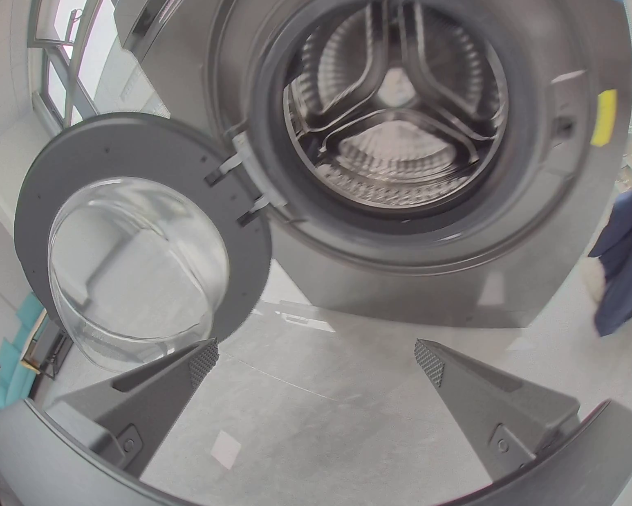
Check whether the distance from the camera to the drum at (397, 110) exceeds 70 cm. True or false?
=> false
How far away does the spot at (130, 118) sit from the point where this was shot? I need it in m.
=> roughly 0.177 m
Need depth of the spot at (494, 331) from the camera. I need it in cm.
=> roughly 40.7 cm
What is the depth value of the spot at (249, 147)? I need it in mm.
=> roughly 272 mm
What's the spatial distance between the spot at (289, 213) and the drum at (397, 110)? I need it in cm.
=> roughly 33.8 cm
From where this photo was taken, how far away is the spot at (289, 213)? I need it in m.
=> roughly 0.361 m
